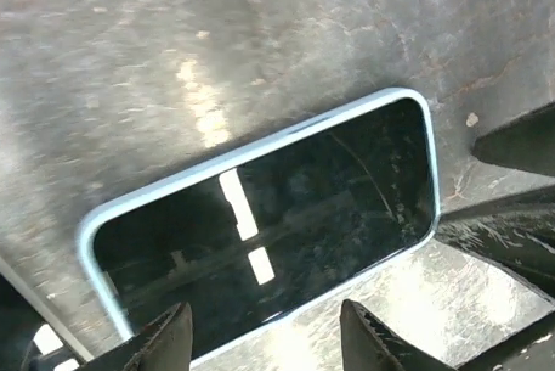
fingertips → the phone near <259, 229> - 5 cm
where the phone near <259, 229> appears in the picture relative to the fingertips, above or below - above
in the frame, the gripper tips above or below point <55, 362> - above
